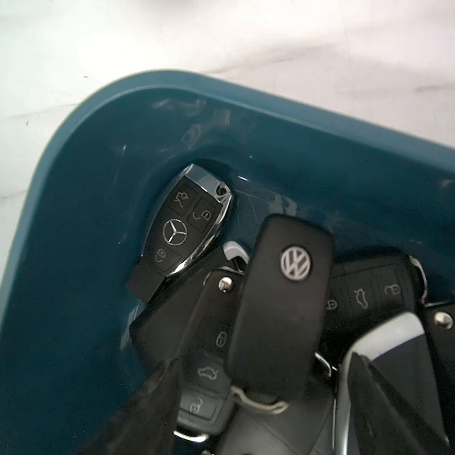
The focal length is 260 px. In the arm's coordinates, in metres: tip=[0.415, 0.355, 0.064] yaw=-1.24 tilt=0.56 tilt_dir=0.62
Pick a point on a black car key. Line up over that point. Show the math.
Black car key: at (190, 215)
Going straight down, the gripper lands at: (280, 335)
Gap right in the image ≈ -0.042 m
Gap up in the image ≈ 0.058 m
Image right, in the arm's axes = (cos(yaw), sin(yaw)) = (cos(-1.24), sin(-1.24)) = (0.325, -0.946)
Image up, in the arm's axes = (-sin(yaw), cos(yaw)) = (0.946, 0.325)
Move = gap right * image right + gap up * image up = -0.042 * (0.325, -0.946) + 0.058 * (0.946, 0.325) = (0.041, 0.059) m
New position = tip + move = (0.415, 0.355) + (0.041, 0.059) = (0.456, 0.414) m
Length of the move = sqrt(0.041^2 + 0.059^2) = 0.072 m
Lined up before the move (within 0.02 m)? 0.072 >= 0.02, so no
